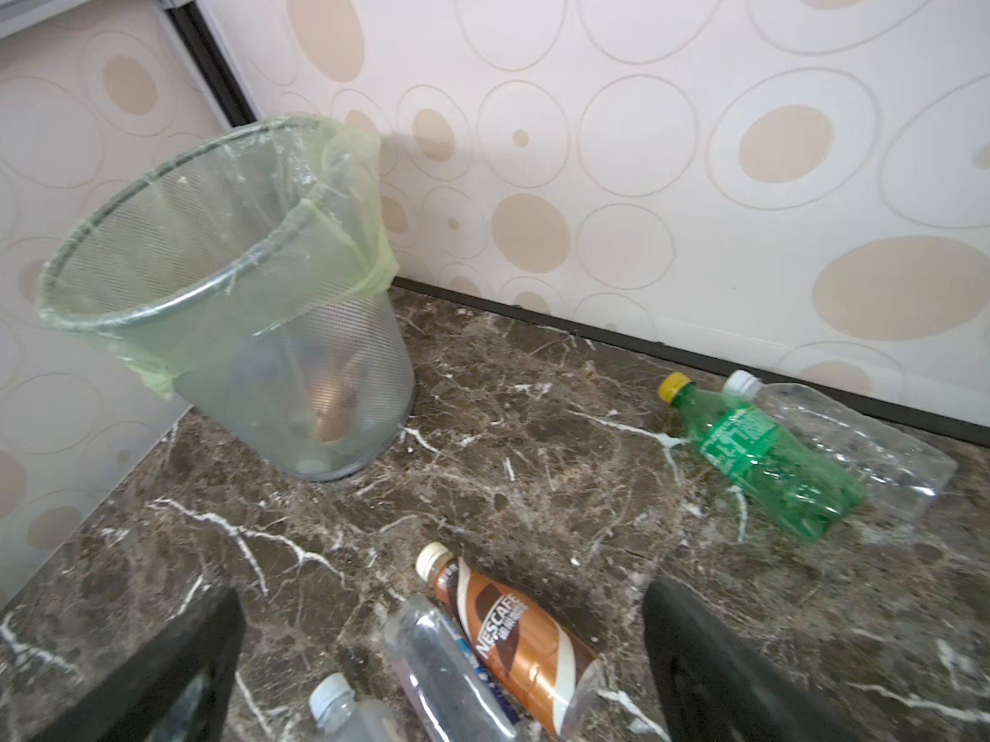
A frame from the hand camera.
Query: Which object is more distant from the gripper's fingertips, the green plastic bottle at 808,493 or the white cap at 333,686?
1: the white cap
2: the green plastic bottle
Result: 2
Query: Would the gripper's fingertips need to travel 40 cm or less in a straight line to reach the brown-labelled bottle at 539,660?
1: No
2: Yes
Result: 2
